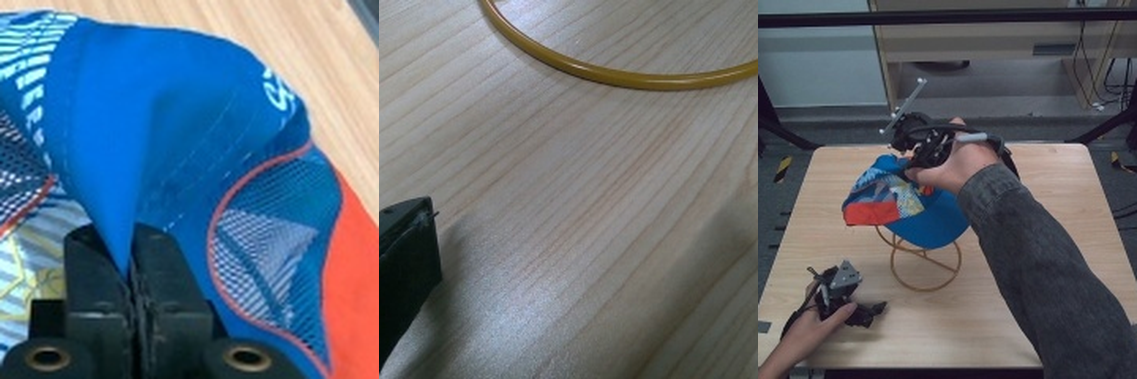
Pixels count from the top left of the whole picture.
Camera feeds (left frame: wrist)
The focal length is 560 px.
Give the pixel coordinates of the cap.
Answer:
[142, 144]

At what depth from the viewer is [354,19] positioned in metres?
0.55

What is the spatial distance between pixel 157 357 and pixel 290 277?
0.08 meters

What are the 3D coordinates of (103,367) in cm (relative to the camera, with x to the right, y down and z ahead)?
(-1.2, 2.6, 7.8)

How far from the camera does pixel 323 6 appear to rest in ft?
1.80

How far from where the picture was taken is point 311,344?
0.459 feet

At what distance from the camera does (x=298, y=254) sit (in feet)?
0.49

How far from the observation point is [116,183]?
0.312 ft

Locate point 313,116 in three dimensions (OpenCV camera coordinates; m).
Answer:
(0.098, -0.059, 0.497)

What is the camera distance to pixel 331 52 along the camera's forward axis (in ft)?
1.74

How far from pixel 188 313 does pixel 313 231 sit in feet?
0.27

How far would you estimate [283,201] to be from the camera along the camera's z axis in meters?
0.15

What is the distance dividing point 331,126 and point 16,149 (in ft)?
1.31

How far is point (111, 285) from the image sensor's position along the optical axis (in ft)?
0.28

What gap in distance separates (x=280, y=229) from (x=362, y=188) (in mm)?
348
